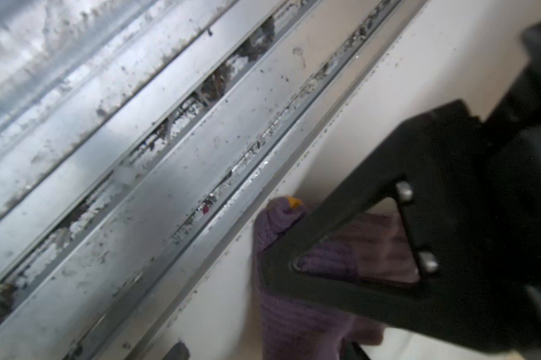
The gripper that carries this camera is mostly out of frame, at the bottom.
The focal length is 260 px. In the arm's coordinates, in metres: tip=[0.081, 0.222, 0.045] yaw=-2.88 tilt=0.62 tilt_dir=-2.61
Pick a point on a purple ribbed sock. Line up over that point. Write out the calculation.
Purple ribbed sock: at (304, 330)
Going straight down, the gripper lands at: (218, 304)
Error right in the picture ≈ 0.023 m
Error up in the picture ≈ -0.003 m
Picture right, in the arm's axes = (cos(yaw), sin(yaw)) = (cos(-2.88), sin(-2.88)) = (-0.966, -0.259)
Picture up, in the arm's axes = (-sin(yaw), cos(yaw)) = (0.259, -0.966)
Move = error right × picture right + error up × picture up = 0.023 × (-0.966, -0.259) + (-0.003) × (0.259, -0.966) = (-0.023, -0.003) m
Goal = tip + move = (0.081, 0.222) + (-0.023, -0.003) = (0.058, 0.219) m
Distance to move = √((-0.023)² + (-0.003)²) = 0.023 m
Already lined up (within 0.02 m)? 0.023 ≥ 0.02, so no
